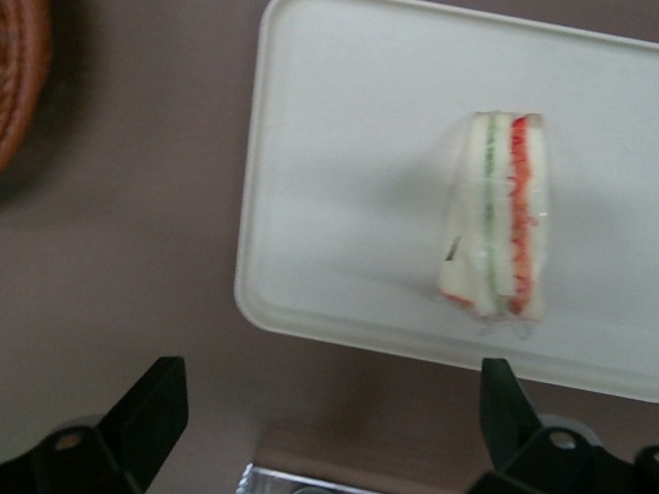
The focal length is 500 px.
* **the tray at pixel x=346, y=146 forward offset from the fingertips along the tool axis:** 221 mm.
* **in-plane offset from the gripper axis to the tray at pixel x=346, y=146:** Left by 8 mm; up by 59 mm.
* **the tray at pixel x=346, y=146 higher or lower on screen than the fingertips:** Higher.
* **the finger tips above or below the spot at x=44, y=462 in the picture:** Above.
